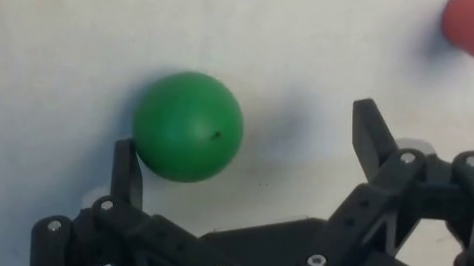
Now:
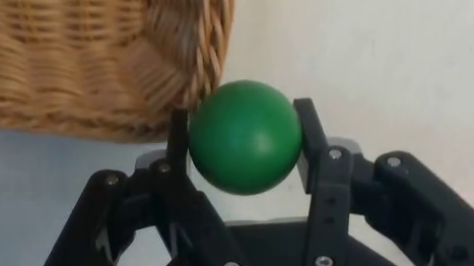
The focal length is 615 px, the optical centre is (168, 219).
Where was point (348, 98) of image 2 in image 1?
out of view
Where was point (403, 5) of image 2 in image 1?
out of view
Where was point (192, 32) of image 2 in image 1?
out of view
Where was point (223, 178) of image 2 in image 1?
moved
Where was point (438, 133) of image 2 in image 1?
out of view
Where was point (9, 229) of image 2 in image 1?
out of view
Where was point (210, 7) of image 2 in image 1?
out of view
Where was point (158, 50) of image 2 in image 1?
out of view
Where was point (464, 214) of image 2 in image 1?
out of view
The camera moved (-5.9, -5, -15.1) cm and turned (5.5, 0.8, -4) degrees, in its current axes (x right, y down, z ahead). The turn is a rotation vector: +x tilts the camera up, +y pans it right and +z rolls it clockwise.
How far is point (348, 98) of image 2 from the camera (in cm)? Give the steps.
Same point in image 1: out of view, so can't triangulate
Depth by eye: about 36.4 cm
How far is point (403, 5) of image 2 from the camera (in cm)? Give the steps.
Same point in image 1: out of view, so can't triangulate
Depth by eye: about 33.9 cm
